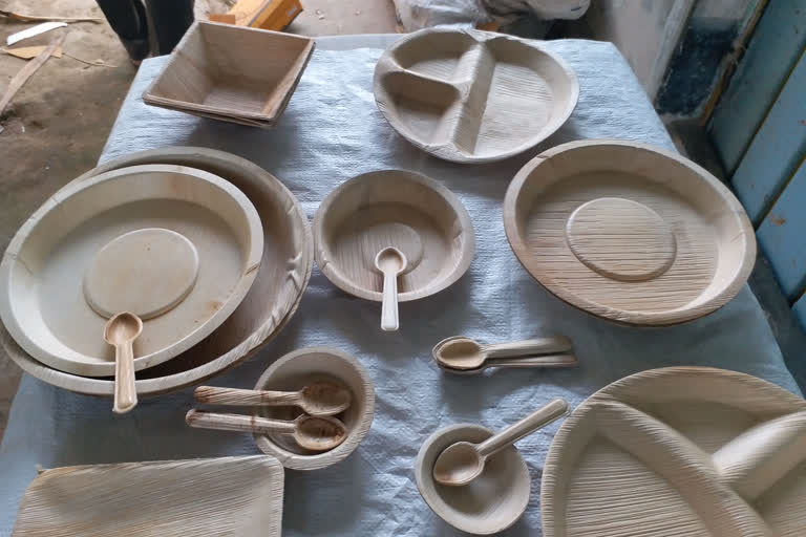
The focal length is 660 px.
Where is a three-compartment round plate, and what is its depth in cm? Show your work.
Location: (472, 93)
Edges: (374, 85), (575, 102)
Size in pixels = sqrt((575 - 374)^2 + (102 - 85)^2) = 202 px
Real size: about 26.5 cm
Distance from the camera = focal length * real size / size in pixels = 660 * 26.5 / 202 = 86.6 cm
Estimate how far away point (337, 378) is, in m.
0.596
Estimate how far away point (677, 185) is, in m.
0.742
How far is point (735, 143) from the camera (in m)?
1.225
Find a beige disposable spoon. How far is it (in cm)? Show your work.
Location: (296, 428)
Edges: (185, 417), (346, 434)
Size in pixels = sqrt((346 - 185)^2 + (434 - 417)^2) = 162 px
Real size: about 13.7 cm
Distance from the camera = focal length * real size / size in pixels = 660 * 13.7 / 162 = 55.8 cm
